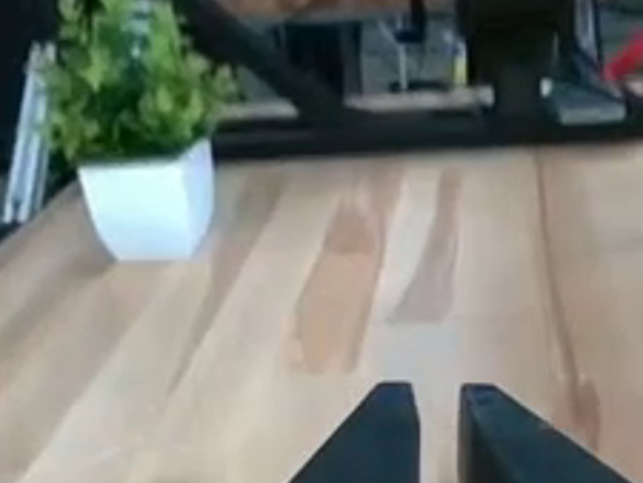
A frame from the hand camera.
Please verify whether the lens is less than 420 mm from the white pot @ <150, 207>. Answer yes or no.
No
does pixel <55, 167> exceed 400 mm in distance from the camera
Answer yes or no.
Yes
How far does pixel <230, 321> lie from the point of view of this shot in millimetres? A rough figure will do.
About 513 mm
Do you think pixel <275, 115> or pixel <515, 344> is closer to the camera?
Pixel <515, 344>
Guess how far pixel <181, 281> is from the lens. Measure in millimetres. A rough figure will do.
About 569 mm
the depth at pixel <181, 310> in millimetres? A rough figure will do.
About 531 mm
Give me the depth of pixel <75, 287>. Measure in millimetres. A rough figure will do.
About 578 mm
